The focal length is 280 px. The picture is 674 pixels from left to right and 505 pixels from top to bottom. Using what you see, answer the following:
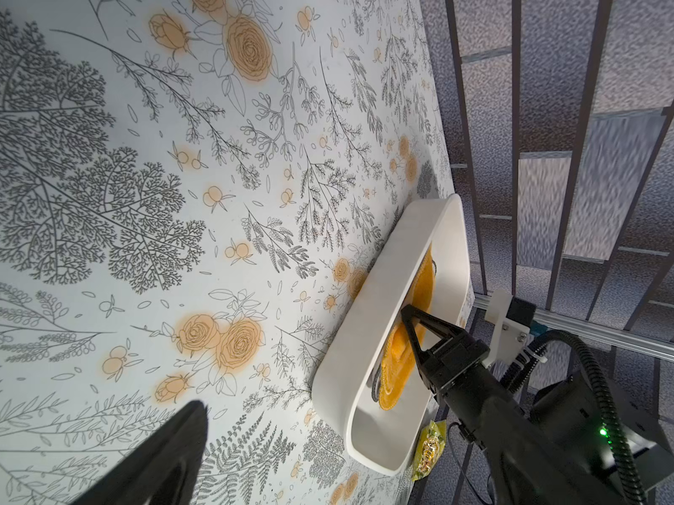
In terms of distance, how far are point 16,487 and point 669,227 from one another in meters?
0.85

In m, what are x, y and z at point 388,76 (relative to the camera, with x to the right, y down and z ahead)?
(0.064, -0.205, 0.351)

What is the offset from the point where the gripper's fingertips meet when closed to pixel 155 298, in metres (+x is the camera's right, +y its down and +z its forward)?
(-0.121, -0.022, 0.094)

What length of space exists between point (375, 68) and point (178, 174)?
0.26 metres

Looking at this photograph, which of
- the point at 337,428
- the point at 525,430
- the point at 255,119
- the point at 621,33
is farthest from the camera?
the point at 621,33

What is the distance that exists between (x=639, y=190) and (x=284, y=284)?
61.3 centimetres

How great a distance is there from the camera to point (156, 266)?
187mm

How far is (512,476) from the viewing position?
81 millimetres

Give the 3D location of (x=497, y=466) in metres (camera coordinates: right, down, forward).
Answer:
(0.049, 0.061, 0.086)

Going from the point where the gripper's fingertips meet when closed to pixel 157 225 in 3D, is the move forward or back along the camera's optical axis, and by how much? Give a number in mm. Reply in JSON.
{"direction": "forward", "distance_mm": 88}

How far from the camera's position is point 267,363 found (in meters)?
0.28

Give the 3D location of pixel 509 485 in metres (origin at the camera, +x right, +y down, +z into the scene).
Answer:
(0.050, 0.063, 0.081)

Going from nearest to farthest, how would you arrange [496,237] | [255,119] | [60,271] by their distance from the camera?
[60,271]
[255,119]
[496,237]

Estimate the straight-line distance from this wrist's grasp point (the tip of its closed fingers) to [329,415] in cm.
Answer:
23.4

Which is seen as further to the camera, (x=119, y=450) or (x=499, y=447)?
(x=119, y=450)

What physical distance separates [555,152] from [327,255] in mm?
462

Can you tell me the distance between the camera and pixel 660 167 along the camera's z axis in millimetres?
436

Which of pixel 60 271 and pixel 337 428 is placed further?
pixel 337 428

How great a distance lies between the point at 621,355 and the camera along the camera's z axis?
0.76 metres

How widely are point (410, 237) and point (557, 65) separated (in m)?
0.32

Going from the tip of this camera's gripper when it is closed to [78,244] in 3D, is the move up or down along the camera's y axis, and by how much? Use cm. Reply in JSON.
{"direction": "up", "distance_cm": 5.4}

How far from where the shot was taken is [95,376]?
0.17 meters

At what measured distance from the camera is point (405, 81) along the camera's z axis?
38.2 centimetres

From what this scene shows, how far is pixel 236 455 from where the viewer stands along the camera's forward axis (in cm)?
26.6

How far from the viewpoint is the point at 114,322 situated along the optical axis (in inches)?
6.87

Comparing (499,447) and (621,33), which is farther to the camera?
(621,33)

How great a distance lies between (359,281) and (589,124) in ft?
1.41
